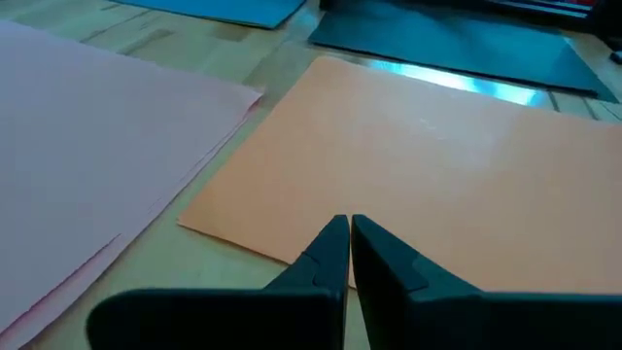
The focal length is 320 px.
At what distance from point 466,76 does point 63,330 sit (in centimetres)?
37.6

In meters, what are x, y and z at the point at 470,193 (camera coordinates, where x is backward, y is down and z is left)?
(-0.204, 0.010, -0.102)

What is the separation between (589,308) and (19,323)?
0.172 meters

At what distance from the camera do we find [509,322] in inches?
1.39

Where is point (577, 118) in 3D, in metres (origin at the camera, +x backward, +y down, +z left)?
(-0.293, -0.057, -0.249)

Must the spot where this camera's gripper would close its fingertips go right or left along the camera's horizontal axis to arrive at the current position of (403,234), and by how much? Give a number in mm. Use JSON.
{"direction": "right", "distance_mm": 40}

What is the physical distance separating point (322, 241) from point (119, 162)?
0.527 ft

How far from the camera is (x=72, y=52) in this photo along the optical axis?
28.1 cm

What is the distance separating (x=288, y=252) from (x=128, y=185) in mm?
99

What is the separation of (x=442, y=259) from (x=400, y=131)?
11.4 centimetres

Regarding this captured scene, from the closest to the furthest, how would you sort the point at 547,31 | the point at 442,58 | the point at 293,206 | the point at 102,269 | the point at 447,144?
1. the point at 102,269
2. the point at 293,206
3. the point at 447,144
4. the point at 442,58
5. the point at 547,31

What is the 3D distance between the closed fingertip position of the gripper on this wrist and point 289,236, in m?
0.060

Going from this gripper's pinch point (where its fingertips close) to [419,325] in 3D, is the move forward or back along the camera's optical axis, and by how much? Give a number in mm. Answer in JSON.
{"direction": "back", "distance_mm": 62}

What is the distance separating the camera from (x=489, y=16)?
1.545ft

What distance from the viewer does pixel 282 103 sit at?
0.849 feet

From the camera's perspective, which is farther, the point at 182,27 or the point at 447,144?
the point at 182,27

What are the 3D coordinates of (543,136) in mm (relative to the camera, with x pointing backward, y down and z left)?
(-265, -36, -196)

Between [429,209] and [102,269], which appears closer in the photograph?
[102,269]

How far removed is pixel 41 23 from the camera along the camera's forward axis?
0.319 meters

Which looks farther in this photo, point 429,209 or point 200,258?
point 429,209

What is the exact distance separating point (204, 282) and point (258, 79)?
19.8 centimetres

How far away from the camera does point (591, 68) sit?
14.62 inches

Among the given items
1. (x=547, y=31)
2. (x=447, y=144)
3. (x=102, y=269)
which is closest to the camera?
(x=102, y=269)

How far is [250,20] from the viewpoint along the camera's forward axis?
38.3 cm

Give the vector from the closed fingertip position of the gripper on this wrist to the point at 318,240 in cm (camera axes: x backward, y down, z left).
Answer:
(2.6, -0.2, 0.9)

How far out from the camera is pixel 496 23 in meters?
0.456

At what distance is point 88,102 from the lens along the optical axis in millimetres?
229
